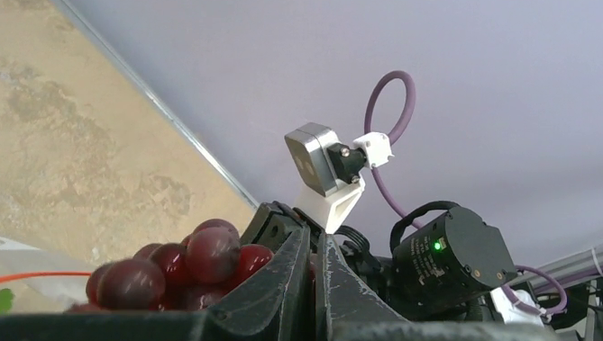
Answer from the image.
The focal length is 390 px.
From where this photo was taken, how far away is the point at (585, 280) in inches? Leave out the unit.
22.6
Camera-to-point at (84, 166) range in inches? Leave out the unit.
21.3
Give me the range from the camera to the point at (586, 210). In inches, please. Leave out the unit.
22.2
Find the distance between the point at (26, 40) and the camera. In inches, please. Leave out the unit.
22.7
